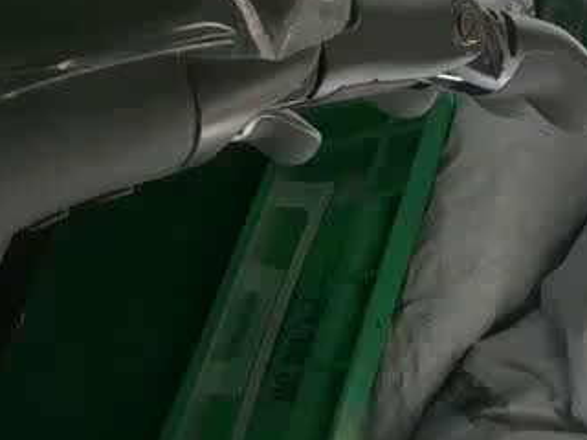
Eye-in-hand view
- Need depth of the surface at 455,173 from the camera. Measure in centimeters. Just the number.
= 42.0
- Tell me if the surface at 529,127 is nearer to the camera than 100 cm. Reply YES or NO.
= YES
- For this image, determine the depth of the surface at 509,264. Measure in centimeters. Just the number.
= 41.6
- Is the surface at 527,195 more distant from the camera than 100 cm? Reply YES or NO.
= NO
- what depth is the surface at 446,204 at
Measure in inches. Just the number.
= 16.5
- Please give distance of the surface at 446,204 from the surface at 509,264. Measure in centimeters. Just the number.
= 4.7
